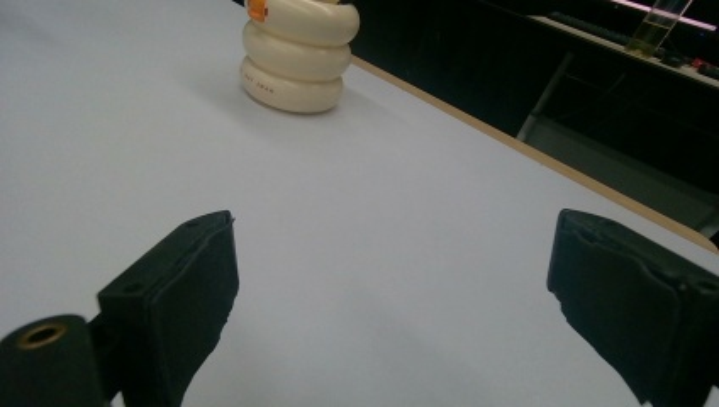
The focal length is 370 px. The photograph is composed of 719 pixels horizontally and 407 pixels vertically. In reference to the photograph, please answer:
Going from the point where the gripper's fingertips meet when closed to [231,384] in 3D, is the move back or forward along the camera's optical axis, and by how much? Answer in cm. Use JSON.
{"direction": "forward", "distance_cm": 3.6}

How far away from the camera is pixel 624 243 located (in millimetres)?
74

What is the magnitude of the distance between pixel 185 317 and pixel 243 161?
21.7cm

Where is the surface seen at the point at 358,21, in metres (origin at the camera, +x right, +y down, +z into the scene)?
(0.000, -0.165, 0.333)

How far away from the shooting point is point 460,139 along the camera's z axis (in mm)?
414

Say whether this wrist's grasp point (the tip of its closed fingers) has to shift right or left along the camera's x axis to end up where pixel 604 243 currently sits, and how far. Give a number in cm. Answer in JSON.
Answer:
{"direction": "right", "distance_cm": 4.3}

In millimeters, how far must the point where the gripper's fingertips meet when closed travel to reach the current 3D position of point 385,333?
96

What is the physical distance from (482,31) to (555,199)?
135.0 centimetres

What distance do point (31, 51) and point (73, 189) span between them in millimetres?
200

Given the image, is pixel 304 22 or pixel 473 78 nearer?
pixel 304 22

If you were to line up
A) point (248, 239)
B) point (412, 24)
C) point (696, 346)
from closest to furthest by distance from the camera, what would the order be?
1. point (696, 346)
2. point (248, 239)
3. point (412, 24)

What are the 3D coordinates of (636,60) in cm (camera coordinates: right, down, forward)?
(70.7, -36.4, 93.0)

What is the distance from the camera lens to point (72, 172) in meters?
0.217

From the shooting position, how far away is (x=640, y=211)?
428mm

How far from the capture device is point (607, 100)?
144.6cm

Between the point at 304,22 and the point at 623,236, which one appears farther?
the point at 304,22

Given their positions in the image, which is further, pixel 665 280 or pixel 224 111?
pixel 224 111

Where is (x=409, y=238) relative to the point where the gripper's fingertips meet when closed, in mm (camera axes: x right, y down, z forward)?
(26, 17, 139)

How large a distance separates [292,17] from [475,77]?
1.469m

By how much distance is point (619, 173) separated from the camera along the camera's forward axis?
150.8 centimetres

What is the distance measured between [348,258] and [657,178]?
5.583 ft

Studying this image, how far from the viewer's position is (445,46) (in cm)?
153.6

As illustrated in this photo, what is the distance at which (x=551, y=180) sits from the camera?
39.1 cm

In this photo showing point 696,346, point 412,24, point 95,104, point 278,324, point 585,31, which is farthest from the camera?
point 412,24

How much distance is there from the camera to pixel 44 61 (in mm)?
307

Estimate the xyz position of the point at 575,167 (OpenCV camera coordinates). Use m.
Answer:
(0.941, -0.158, 1.592)

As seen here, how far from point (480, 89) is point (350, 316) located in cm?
162.9
